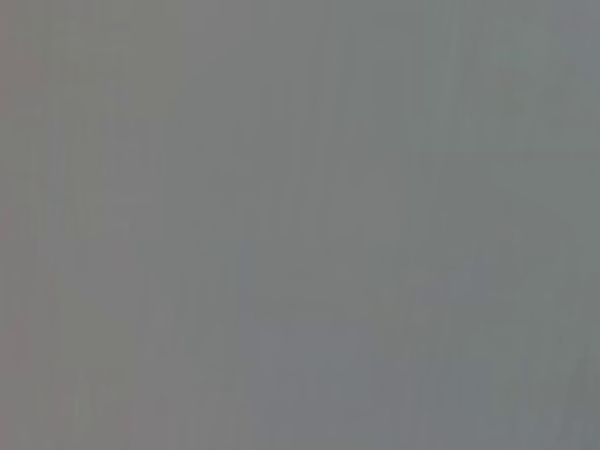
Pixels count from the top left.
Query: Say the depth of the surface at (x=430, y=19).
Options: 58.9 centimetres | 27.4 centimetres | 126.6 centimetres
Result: 27.4 centimetres
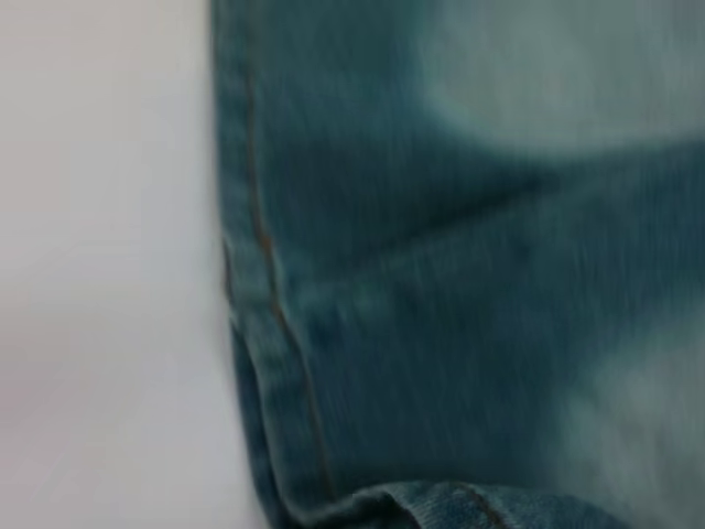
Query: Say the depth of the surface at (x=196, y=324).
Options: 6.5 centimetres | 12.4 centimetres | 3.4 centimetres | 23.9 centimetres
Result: 23.9 centimetres
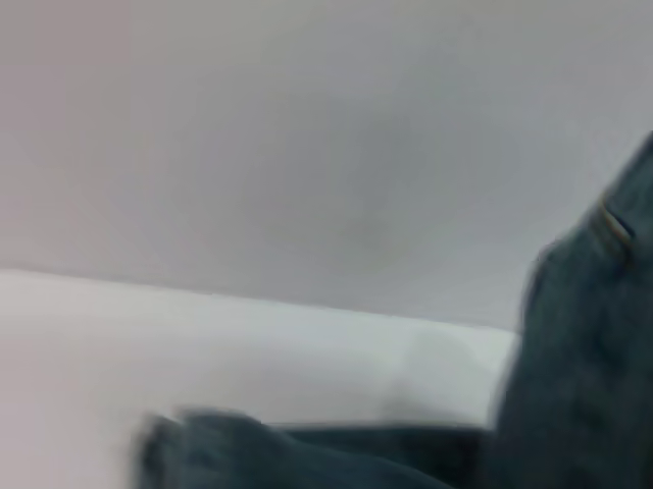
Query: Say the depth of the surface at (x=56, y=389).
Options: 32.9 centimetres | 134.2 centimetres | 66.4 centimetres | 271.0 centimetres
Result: 32.9 centimetres
